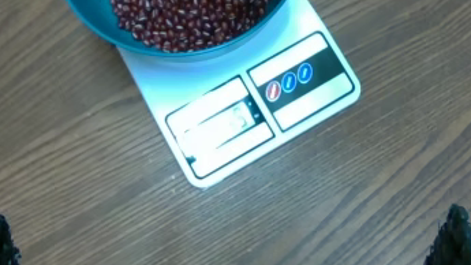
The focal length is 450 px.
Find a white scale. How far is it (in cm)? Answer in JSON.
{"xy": [234, 103], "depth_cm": 34.2}
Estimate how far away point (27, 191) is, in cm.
35.1
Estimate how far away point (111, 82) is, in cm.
37.2
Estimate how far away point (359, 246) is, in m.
0.328
